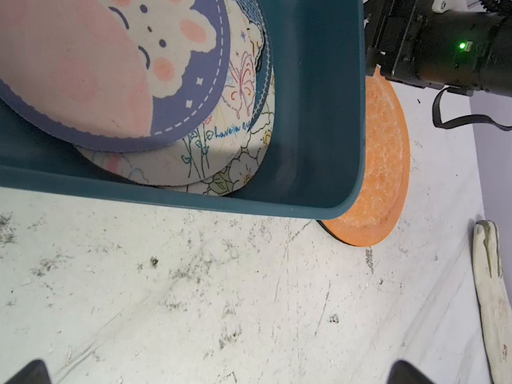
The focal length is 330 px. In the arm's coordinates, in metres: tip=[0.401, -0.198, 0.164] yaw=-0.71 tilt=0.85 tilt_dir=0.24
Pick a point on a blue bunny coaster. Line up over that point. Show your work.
Blue bunny coaster: at (84, 51)
Going straight down, the gripper lands at: (101, 313)
Error right in the picture ≈ -0.027 m
Error up in the picture ≈ 0.145 m
Picture right, in the arm's axes = (cos(yaw), sin(yaw)) = (cos(-0.71), sin(-0.71)) = (0.758, -0.652)
Picture up, in the arm's axes = (-sin(yaw), cos(yaw)) = (0.652, 0.758)
Move = error right × picture right + error up × picture up = -0.027 × (0.758, -0.652) + 0.145 × (0.652, 0.758) = (0.074, 0.128) m
New position = tip + move = (0.401, -0.198) + (0.074, 0.128) = (0.475, -0.070) m
Distance to move = √(0.074² + 0.128²) = 0.148 m
Lined up before the move (within 0.02 m)? 0.148 ≥ 0.02, so no
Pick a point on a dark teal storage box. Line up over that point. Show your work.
Dark teal storage box: at (317, 51)
Going straight down, the gripper lands at: (101, 313)
Error right in the picture ≈ 0.170 m
Error up in the picture ≈ 0.208 m
Picture right, in the arm's axes = (cos(yaw), sin(yaw)) = (cos(-0.71), sin(-0.71)) = (0.758, -0.652)
Picture up, in the arm's axes = (-sin(yaw), cos(yaw)) = (0.652, 0.758)
Move = error right × picture right + error up × picture up = 0.170 × (0.758, -0.652) + 0.208 × (0.652, 0.758) = (0.264, 0.047) m
New position = tip + move = (0.401, -0.198) + (0.264, 0.047) = (0.665, -0.151) m
Distance to move = √(0.264² + 0.047²) = 0.268 m
Lined up before the move (within 0.02 m)? 0.268 ≥ 0.02, so no
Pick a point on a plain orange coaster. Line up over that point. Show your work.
Plain orange coaster: at (385, 153)
Going straight down, the gripper lands at: (101, 313)
Error right in the picture ≈ 0.320 m
Error up in the picture ≈ 0.149 m
Picture right, in the arm's axes = (cos(yaw), sin(yaw)) = (cos(-0.71), sin(-0.71)) = (0.758, -0.652)
Picture up, in the arm's axes = (-sin(yaw), cos(yaw)) = (0.652, 0.758)
Move = error right × picture right + error up × picture up = 0.320 × (0.758, -0.652) + 0.149 × (0.652, 0.758) = (0.340, -0.096) m
New position = tip + move = (0.401, -0.198) + (0.340, -0.096) = (0.741, -0.294) m
Distance to move = √(0.340² + (-0.096)²) = 0.353 m
Lined up before the move (within 0.02 m)? 0.353 ≥ 0.02, so no
